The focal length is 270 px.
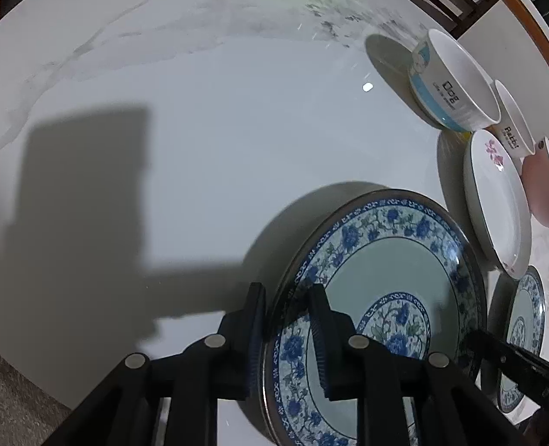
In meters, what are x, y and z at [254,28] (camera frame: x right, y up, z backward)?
(-0.018, 0.162, -0.178)

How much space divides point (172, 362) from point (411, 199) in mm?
161

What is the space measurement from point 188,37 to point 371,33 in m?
0.209

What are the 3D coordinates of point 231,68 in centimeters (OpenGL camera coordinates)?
(-3.1, 10.8, -16.1)

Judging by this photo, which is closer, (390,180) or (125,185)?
(125,185)

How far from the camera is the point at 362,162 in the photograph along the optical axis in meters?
0.176

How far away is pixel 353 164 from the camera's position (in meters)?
0.173

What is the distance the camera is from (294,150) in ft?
0.528

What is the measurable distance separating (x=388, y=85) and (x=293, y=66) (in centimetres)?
10.2

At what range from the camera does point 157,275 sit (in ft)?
0.397

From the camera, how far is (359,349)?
0.073 m

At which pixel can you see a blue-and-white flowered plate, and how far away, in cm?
(381, 279), 15.0 cm

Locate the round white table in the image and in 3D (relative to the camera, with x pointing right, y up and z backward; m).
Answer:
(187, 102), at (-0.055, 0.074, -0.145)

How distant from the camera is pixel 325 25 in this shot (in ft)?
0.685

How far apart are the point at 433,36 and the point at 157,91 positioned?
0.261 metres

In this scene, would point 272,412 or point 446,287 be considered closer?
point 272,412

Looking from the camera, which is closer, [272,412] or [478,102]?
[272,412]

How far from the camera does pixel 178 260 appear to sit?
0.126 meters

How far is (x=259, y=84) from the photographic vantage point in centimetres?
16.5
